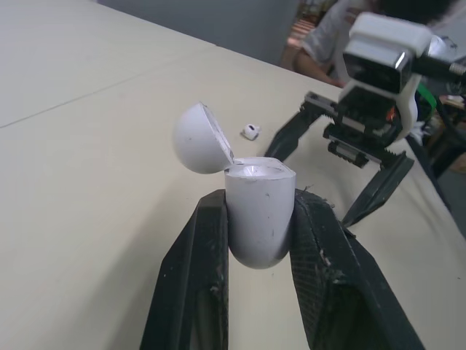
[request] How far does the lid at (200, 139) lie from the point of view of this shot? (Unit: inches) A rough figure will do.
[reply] 3 inches
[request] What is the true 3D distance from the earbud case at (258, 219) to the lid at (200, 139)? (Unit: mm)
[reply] 27 millimetres
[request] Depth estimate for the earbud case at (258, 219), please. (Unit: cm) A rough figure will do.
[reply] 8 centimetres
